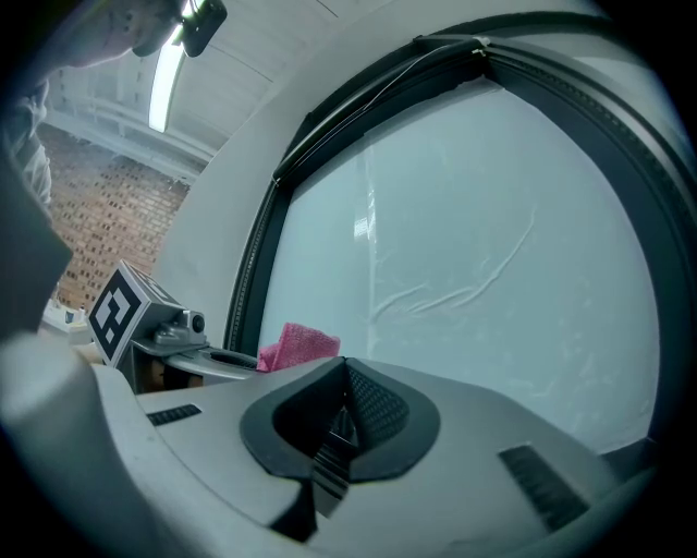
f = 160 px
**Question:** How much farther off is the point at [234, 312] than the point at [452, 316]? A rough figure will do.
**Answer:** About 27 cm

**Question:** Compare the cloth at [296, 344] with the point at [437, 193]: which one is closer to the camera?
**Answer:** The cloth at [296, 344]

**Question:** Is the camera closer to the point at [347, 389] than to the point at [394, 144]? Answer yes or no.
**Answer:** Yes

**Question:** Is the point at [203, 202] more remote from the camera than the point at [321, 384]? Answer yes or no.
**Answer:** Yes

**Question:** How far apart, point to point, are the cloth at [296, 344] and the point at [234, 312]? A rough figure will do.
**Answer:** About 43 cm

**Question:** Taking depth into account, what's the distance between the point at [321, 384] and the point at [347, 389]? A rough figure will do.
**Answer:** About 2 cm

